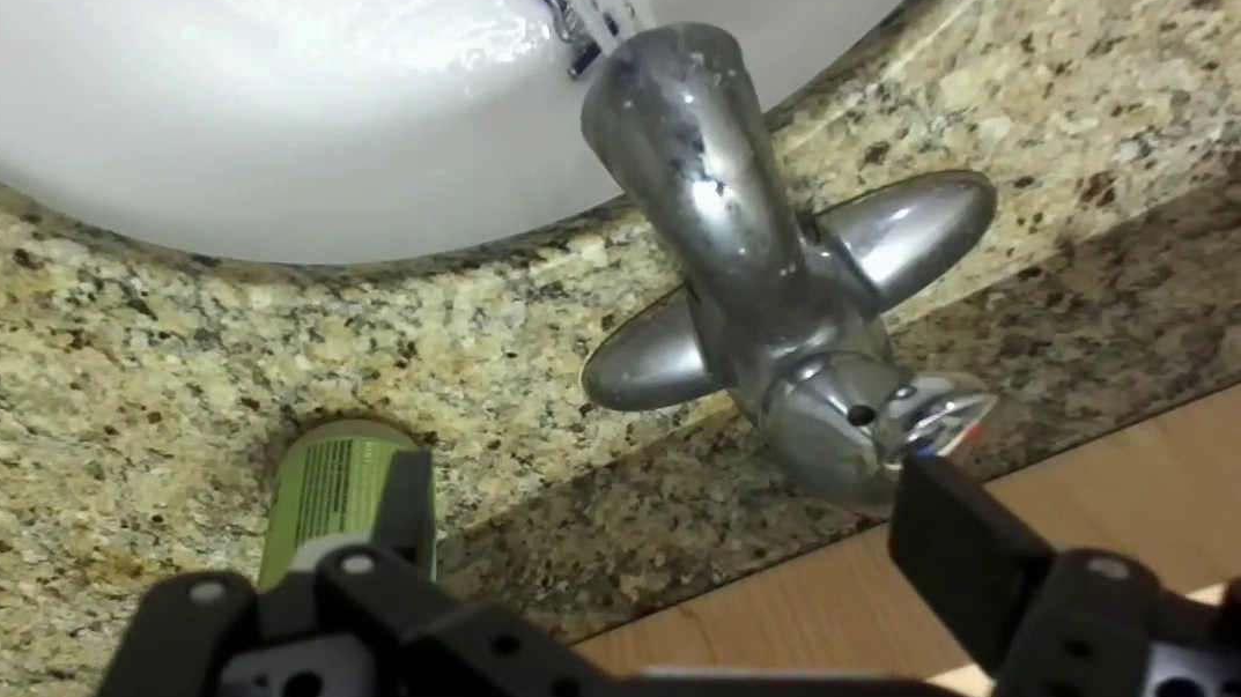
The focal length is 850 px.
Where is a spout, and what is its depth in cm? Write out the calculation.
Pixel: (672, 111)
Endpoints: (639, 208), (776, 164)
Size in pixels = √((776 - 639)² + (208 - 164)²) = 144 px
Physical size ≈ 3.5 cm
Distance from the camera = focal length · physical size / size in pixels = 850 · 3.5 / 144 = 20.7 cm
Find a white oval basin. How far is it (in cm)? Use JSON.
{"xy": [286, 113], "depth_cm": 37.4}
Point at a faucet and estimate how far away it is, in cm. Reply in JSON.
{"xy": [765, 333], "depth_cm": 25.7}
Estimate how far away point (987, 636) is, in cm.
13.1
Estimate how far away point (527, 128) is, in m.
0.39
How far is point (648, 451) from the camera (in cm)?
37.6
